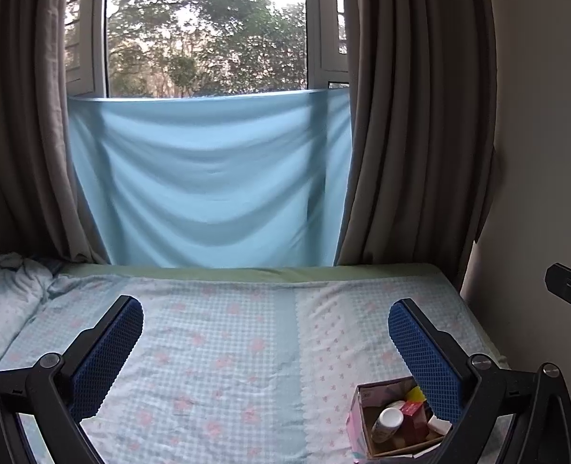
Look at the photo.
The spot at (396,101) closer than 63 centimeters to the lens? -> nope
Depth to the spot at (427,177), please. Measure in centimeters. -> It's roughly 98.2 centimeters from the lens.
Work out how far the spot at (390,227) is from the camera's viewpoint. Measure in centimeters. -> Around 103.9 centimeters.
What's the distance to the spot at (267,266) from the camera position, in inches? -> Around 50.2 inches.
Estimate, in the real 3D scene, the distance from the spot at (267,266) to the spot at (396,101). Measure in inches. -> Around 33.9 inches, point to point.
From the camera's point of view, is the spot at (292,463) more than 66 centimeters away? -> nope
